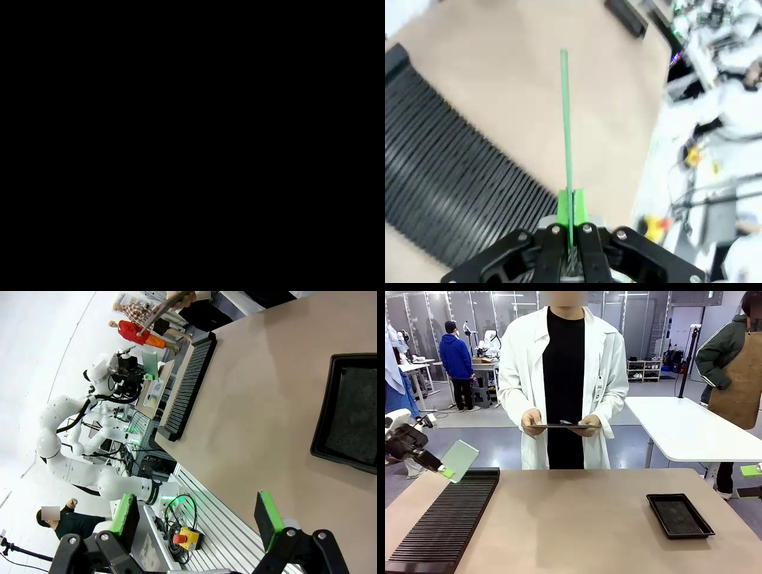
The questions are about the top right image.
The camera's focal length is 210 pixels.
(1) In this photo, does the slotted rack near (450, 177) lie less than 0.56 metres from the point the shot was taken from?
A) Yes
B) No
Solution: A)
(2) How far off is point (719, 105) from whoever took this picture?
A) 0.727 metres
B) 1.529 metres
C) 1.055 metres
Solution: A)
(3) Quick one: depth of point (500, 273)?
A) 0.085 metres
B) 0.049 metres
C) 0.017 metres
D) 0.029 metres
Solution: A)
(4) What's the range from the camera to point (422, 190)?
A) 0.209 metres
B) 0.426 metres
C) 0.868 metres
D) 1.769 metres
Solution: A)
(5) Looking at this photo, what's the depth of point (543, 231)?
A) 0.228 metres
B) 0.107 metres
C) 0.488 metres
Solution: B)
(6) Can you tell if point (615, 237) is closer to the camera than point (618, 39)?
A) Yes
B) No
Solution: A)
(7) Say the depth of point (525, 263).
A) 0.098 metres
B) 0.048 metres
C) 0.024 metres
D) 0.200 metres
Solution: A)
